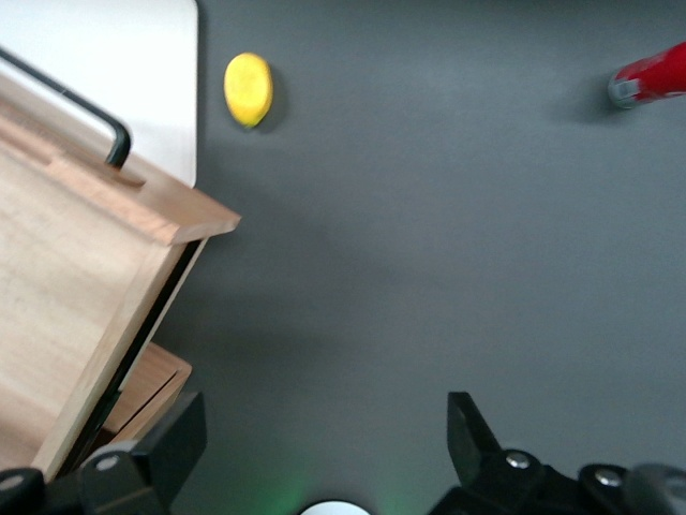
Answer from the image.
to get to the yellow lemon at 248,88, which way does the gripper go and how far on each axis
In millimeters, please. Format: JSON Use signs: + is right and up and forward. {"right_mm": -113, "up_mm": 212, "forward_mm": 370}
